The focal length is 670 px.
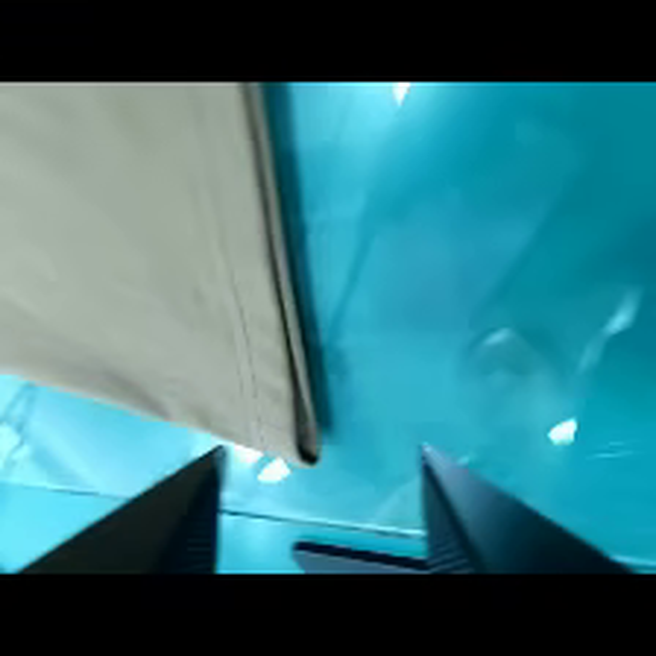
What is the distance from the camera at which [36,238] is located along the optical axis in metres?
0.22

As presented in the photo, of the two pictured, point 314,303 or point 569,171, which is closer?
point 569,171

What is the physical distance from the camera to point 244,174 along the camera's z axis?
0.561ft

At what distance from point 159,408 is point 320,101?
5.94 inches

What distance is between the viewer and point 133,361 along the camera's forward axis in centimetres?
25.1

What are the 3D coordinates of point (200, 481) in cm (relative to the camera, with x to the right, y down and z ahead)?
(-1.8, 2.5, 14.3)

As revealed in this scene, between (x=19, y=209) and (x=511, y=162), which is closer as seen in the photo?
(x=511, y=162)

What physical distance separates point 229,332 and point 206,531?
0.273 feet

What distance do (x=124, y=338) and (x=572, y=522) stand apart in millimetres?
168

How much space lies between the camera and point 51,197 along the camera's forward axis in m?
0.20

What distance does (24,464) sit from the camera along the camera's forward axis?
0.36 m

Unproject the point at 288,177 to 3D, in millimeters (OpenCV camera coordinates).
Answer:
(1, -48, 170)

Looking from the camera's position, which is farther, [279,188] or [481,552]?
[279,188]

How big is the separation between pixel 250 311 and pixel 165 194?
0.04 m

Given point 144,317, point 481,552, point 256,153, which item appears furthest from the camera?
point 144,317

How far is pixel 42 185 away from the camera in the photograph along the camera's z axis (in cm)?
20.1

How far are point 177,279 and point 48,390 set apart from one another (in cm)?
12.2

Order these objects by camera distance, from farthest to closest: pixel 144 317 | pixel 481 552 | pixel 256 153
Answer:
pixel 144 317 > pixel 256 153 > pixel 481 552

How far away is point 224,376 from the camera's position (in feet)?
0.78

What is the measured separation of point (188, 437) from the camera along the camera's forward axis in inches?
11.13

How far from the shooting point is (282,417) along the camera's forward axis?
24.0 centimetres

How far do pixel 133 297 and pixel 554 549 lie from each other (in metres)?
0.16

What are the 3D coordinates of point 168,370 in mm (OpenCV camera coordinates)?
(-43, 2, 247)
